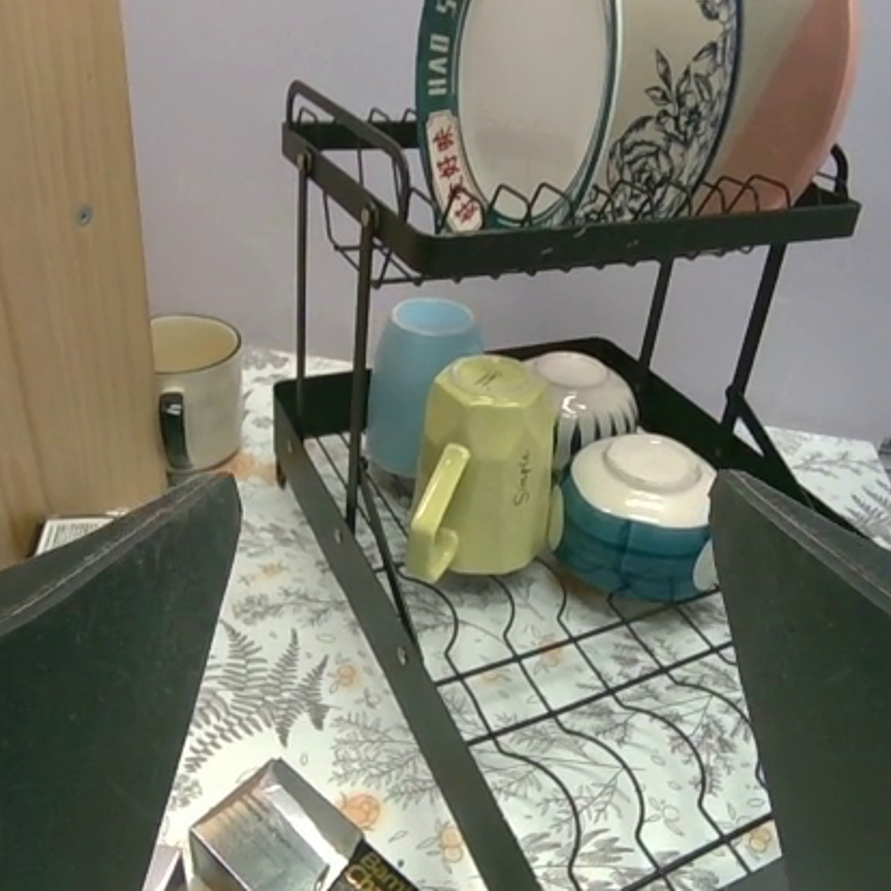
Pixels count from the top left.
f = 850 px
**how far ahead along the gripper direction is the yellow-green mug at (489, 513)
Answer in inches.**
6.6 in

